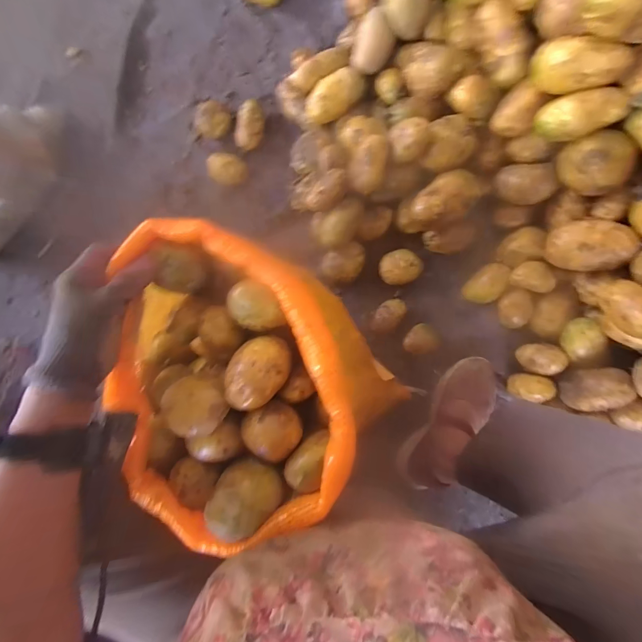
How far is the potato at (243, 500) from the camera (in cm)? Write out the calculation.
Endpoints: (273, 467), (211, 533)
Actual size ≈ 8.7 cm
Size in pixels = √((273 - 211)² + (533 - 467)²) = 91 px
Focal length ≈ 340 px
Depth = focal length × actual size / size in pixels = 340 × 8.7 / 91 = 32.5 cm
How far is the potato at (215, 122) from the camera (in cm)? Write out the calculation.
Endpoints: (212, 99), (212, 140)
Actual size ≈ 8.6 cm
Size in pixels = 140 - 99 = 41 px
Depth = focal length × actual size / size in pixels = 340 × 8.6 / 41 = 71.3 cm
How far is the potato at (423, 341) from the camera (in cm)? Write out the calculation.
Endpoints: (402, 341), (439, 341)
Actual size ≈ 7.1 cm
Size in pixels = 439 - 402 = 37 px
Depth = focal length × actual size / size in pixels = 340 × 7.1 / 37 = 65.2 cm
